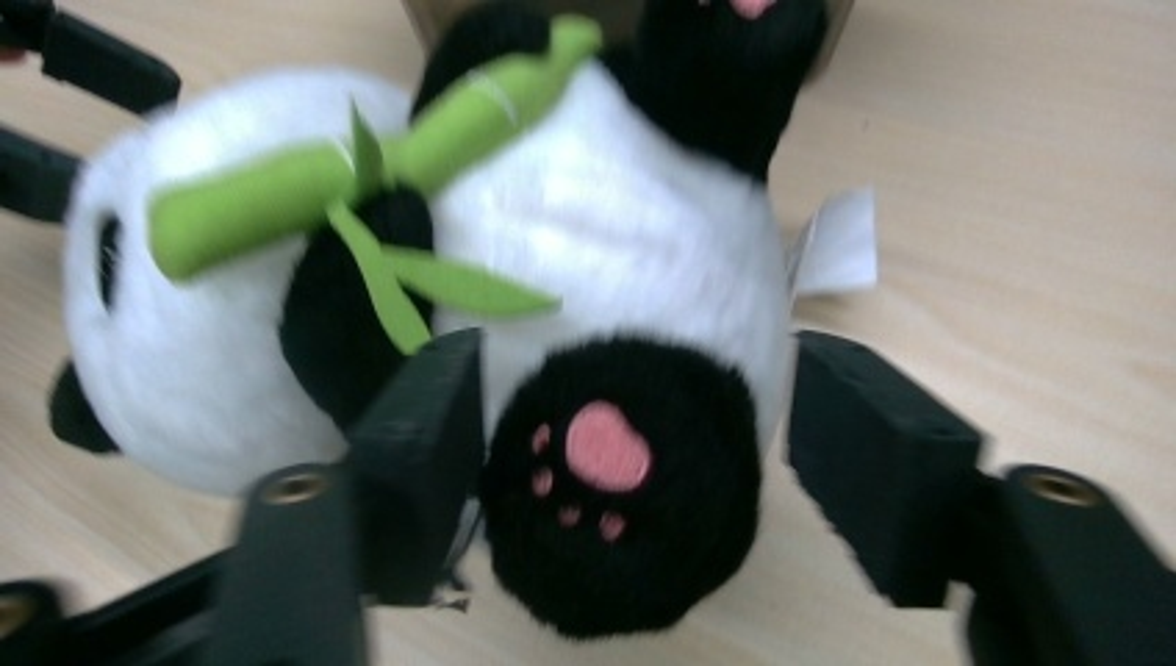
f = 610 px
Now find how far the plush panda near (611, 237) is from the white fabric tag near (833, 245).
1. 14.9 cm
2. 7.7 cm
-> 1
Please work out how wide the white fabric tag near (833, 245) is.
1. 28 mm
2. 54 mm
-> 1
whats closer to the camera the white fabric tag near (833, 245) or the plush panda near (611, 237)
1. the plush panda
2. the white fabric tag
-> 1
